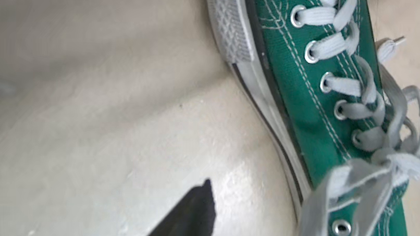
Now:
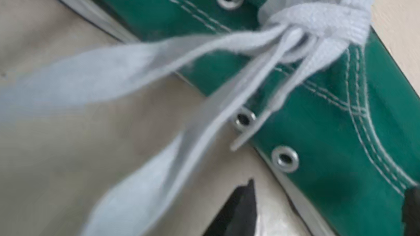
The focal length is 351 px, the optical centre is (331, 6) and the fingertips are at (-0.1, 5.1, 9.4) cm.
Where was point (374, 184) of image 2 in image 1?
out of view
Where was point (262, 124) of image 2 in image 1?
[344, 206]
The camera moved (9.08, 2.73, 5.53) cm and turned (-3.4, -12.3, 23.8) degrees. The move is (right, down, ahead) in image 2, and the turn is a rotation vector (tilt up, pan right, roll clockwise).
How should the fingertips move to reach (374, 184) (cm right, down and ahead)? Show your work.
In image 1: out of view, so can't triangulate
Estimated depth ~ 11.2 cm
Right of the camera ~ 1.4 cm
Down from the camera ~ 5.3 cm
From the fingertips = (right, down, depth) - fingertips = (1.4, 5.3, 11.2) - (-0.1, 5.1, 9.4) = (1.5, 0.2, 1.8) cm
Is that point where the fingertips would close? maybe
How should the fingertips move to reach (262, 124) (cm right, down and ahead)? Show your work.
In image 1: (344, 206)
Lens distortion: small
With the camera's turn undone = (344, 206) rotated by (3.4, 12.3, -23.8) degrees = (496, 152)
Shift in x = 496 - 262 = 234 px
Pixels from centre = 496 - 331 = 165 px
Depth = (focal length * move right - pixels from centre * move ahead) / shift = (351 * 9.08 - 165 * 5.53) / 234 = (3187.08 - 912.45) / 234 = 2274.63 / 234 = 9.7 cm
Right of the camera ~ -1.9 cm
Down from the camera ~ 3.1 cm
From the fingertips = (right, down, depth) - fingertips = (-1.9, 3.1, 9.7) - (-0.1, 5.1, 9.4) = (-1.8, -2.0, 0.3) cm
Is that point where the fingertips would close? maybe
